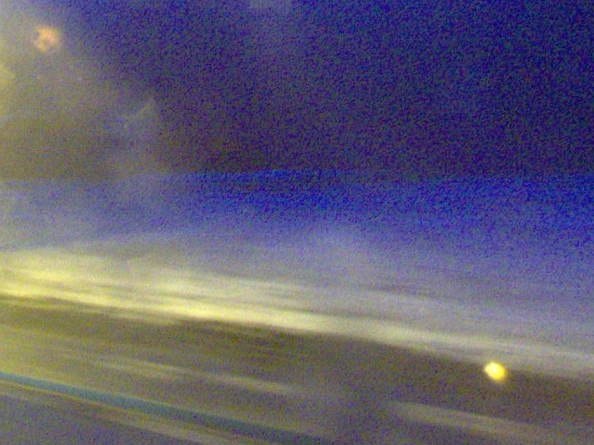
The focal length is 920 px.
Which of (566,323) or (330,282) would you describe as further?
(330,282)

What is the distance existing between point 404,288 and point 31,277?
14.9 feet

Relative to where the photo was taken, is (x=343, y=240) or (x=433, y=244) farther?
(x=343, y=240)

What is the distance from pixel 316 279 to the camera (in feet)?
40.8

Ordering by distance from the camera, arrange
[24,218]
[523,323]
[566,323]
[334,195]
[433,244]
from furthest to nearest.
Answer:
[334,195], [24,218], [433,244], [566,323], [523,323]

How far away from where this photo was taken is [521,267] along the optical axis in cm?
1303

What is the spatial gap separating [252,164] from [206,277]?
2389 inches

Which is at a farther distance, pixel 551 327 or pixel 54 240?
pixel 54 240

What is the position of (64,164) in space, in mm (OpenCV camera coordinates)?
(-15921, -3853, 61521)

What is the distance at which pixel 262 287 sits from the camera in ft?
36.5

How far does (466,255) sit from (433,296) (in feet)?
14.9

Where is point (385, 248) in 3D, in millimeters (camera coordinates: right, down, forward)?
(1407, 405, 15392)

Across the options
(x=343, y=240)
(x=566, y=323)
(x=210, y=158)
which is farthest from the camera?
(x=210, y=158)

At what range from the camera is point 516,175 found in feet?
140

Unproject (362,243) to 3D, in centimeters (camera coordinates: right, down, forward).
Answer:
(111, 35, 1637)

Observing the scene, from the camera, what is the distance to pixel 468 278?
12.2 m

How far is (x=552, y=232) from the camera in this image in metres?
17.0

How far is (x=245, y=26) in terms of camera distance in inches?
79.7

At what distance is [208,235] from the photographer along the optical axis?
61.0ft

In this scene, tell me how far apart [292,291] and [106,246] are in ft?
22.9

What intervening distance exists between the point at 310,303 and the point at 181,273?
398 cm

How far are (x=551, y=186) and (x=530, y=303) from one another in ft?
83.4

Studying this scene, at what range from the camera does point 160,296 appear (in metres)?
9.85
